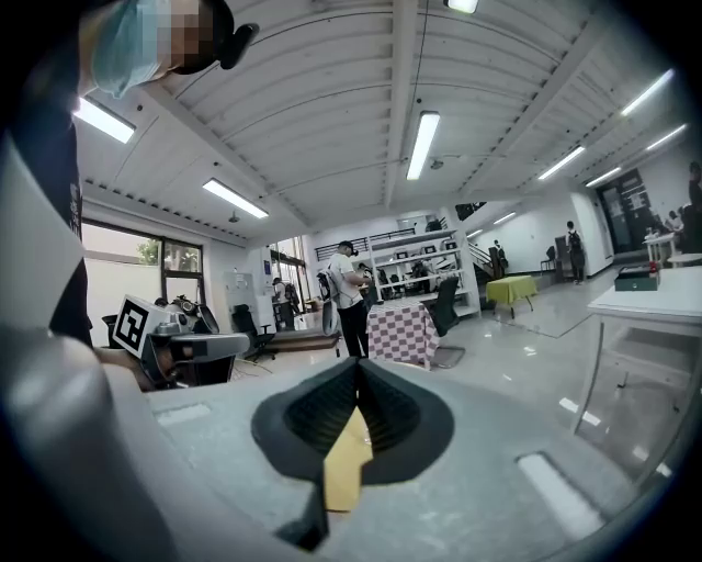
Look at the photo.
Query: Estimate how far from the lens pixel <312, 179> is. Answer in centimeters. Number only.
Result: 248.6
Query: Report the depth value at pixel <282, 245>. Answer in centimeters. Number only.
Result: 496.2
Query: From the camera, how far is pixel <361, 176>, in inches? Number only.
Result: 105.9
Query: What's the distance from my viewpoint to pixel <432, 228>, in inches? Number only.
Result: 127.9
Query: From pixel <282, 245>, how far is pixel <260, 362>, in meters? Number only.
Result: 3.470
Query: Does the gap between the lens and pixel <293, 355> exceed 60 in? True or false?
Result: true
